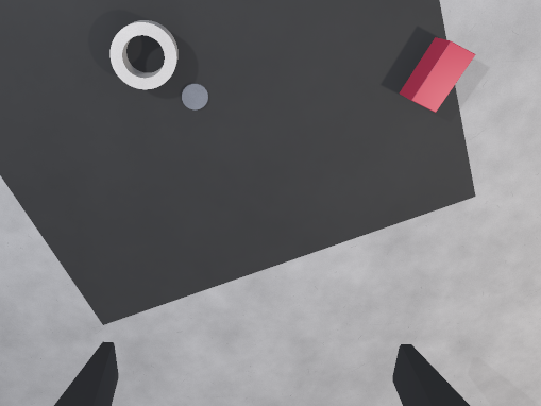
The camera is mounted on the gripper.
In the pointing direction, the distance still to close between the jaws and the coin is 23.9 centimeters.
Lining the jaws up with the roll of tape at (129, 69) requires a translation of 8.4 centimeters to the left and 4.9 centimeters up.
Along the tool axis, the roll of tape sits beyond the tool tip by 22.3 centimeters.
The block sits 31.9 centimeters from the camera.
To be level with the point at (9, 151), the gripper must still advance 23.3 centimeters.
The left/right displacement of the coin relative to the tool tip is 3.4 centimeters to the left.
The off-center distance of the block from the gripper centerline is 15.5 centimeters to the right.
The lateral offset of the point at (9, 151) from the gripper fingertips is 19.7 centimeters to the left.
